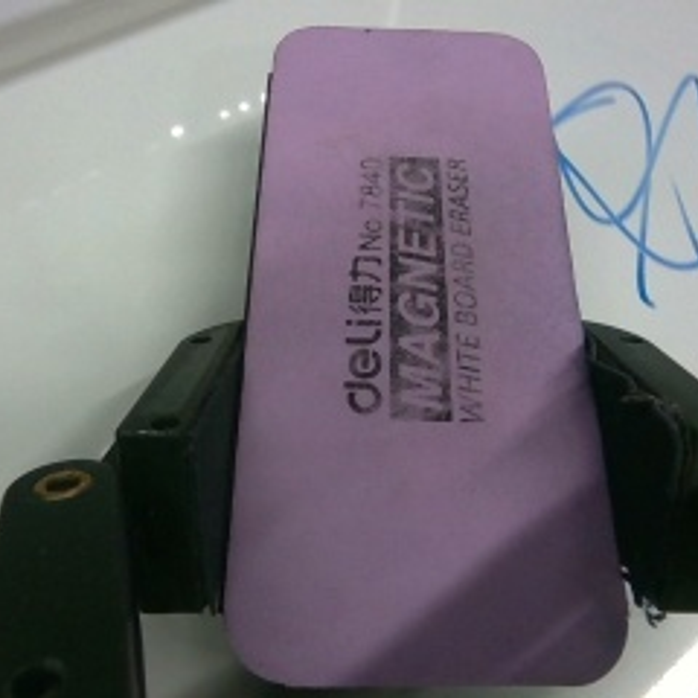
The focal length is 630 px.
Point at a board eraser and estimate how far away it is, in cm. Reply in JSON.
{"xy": [423, 559], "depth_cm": 7.4}
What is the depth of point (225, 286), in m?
0.13
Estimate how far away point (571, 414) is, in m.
0.08
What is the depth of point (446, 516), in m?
0.08
